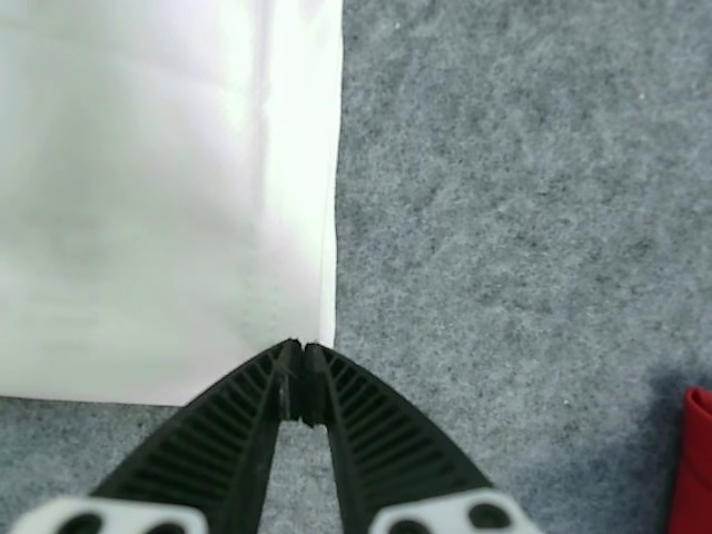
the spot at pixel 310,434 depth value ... 14.6 centimetres.
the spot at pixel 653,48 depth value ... 13.0 centimetres.
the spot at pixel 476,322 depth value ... 13.7 centimetres.
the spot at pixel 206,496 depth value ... 7.7 centimetres.
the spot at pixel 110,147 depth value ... 13.8 centimetres.
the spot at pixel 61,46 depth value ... 13.6 centimetres.
